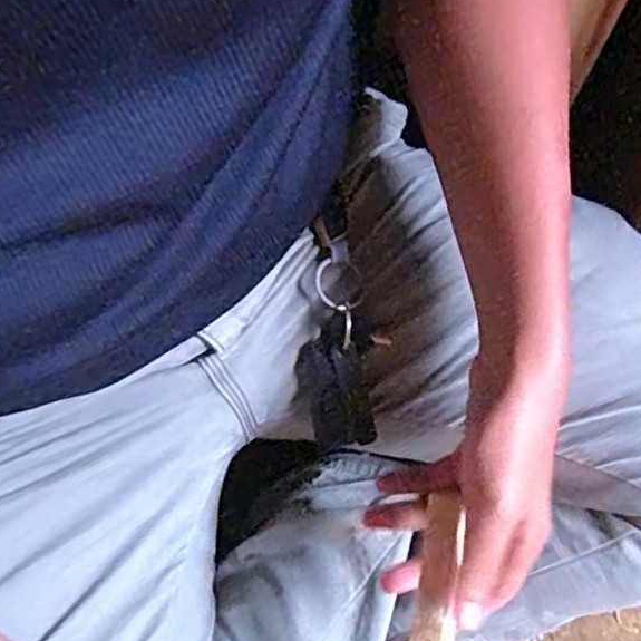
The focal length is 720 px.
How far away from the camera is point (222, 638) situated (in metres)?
0.44

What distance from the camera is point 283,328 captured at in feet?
1.43

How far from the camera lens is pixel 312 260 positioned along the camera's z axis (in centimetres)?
44.0

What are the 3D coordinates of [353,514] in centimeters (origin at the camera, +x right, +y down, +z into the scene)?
(2.4, 14.2, 51.1)

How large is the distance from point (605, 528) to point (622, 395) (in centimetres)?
8.6

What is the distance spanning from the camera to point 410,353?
0.44 metres

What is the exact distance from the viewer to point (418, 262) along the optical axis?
446 millimetres

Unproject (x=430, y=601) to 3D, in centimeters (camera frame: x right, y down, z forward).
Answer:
(5.7, 14.6, 35.2)

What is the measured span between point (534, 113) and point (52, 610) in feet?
1.12

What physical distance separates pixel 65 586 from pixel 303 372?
0.18 meters

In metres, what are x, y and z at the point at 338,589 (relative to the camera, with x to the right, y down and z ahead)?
(0.012, 0.188, 0.483)

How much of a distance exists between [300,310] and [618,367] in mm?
191

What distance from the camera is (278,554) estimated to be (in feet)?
1.62

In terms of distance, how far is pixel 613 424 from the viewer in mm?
399

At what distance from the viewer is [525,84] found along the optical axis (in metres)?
0.34

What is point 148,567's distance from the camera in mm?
404
